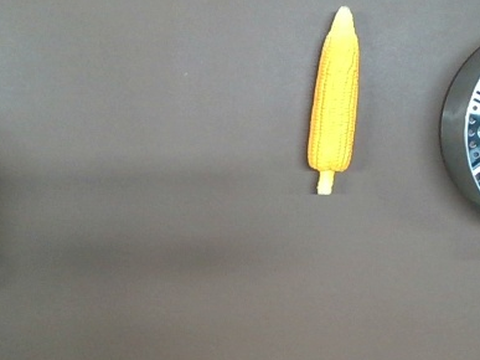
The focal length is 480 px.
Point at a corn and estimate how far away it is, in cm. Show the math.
Position in the image: (334, 116)
Edge pixels: (325, 193), (345, 7)
Size in the image = √((345 − 325)² + (193 − 7)²) = 187 px
True size ≈ 20.4 cm
Distance from the camera = focal length × true size ÷ size in the image = 480 × 20.4 ÷ 187 = 52.4 cm
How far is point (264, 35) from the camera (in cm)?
54.8
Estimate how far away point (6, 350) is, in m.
0.631
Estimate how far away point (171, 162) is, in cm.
57.9
